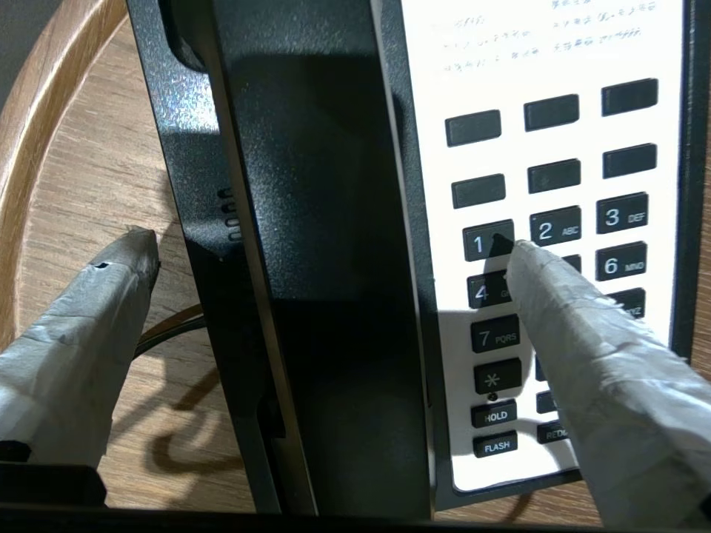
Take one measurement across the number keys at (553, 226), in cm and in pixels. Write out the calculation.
Real span ≈ 1.4 cm
Opposite edges: (531, 232), (580, 221)
Apparent span = √((580 - 531)² + (232 - 221)²) = 50 px
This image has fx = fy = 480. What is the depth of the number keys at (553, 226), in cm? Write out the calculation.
Distance = focal length × real span / apparent span = 480 × 1.4 / 50 = 13.4 cm
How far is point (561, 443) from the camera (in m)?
0.161
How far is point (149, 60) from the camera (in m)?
0.117
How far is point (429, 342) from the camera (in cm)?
14.7
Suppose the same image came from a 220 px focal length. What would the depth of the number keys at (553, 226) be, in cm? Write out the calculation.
Distance = focal length × real span / apparent span = 220 × 1.4 / 50 = 6.2 cm
